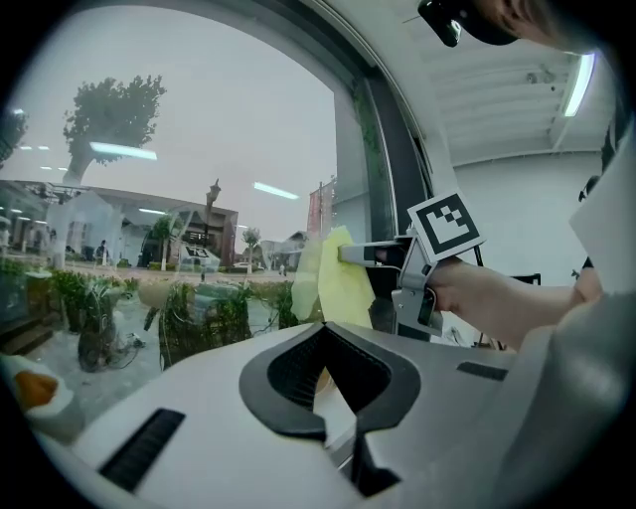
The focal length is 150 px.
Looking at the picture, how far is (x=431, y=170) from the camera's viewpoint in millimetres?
1140

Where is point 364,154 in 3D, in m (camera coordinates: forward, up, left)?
(0.648, 0.485, -0.221)

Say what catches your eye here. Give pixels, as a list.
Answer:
- cloth (333, 273)

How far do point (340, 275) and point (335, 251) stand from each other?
40 millimetres

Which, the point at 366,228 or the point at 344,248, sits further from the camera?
the point at 366,228

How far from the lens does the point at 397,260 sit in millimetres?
177

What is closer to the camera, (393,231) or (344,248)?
(344,248)

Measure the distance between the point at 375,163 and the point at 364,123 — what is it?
0.301 meters

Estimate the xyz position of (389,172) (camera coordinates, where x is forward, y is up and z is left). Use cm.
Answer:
(56.1, 34.2, -29.6)

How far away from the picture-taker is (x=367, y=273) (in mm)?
233

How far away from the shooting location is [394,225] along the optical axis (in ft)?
1.765

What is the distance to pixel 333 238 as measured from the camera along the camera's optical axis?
241mm

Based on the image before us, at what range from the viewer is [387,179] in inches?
22.27

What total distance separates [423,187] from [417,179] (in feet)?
0.133

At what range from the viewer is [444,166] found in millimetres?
1080

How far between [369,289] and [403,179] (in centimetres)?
52.9

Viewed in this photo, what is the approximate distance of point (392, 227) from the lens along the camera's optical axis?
1.782 ft
